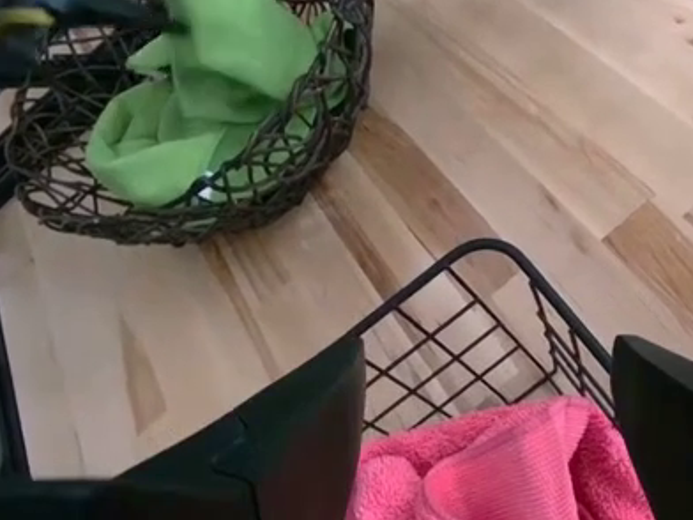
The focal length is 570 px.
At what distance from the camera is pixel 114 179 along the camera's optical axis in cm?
44.6

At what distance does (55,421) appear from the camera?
51.7cm

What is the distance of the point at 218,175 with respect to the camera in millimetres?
360

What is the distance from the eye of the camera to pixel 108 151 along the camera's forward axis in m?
0.466

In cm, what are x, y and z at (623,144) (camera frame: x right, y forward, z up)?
(17.7, 34.5, 7.5)

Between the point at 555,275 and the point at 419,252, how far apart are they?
0.319 ft

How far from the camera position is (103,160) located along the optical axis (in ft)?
1.499

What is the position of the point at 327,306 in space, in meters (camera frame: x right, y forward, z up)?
(-0.011, 0.418, -0.033)

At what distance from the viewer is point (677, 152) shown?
32.5cm

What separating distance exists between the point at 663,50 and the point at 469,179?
156 mm

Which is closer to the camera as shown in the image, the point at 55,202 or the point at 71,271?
the point at 55,202

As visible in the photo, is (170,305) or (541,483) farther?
(170,305)

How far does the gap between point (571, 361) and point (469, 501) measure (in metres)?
0.109

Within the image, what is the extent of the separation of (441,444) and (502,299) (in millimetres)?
102

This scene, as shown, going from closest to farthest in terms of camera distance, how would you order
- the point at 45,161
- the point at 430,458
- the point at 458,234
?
the point at 430,458
the point at 458,234
the point at 45,161

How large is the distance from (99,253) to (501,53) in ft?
1.316

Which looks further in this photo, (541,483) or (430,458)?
(430,458)

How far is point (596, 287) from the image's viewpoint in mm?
322

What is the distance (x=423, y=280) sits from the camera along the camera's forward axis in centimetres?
25.1

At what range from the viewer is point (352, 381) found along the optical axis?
0.092 meters

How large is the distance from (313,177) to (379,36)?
0.473 ft

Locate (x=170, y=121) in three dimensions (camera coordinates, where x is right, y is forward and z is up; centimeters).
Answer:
(-12.3, 44.2, 10.0)

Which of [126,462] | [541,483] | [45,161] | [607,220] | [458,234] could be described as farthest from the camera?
[45,161]
